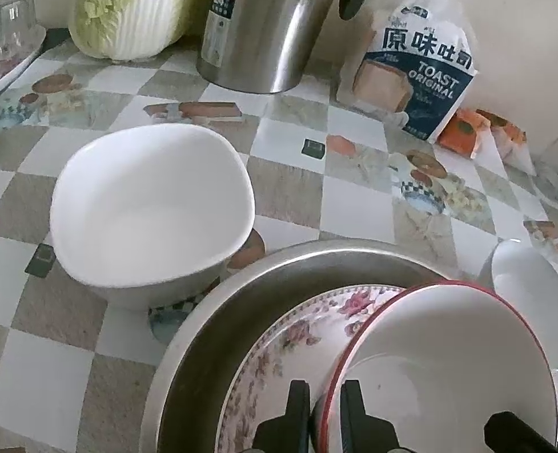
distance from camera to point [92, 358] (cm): 17.6
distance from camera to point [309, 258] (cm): 17.5
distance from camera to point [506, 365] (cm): 12.9
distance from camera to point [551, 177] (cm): 43.0
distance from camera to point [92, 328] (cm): 18.7
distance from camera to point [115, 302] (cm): 17.4
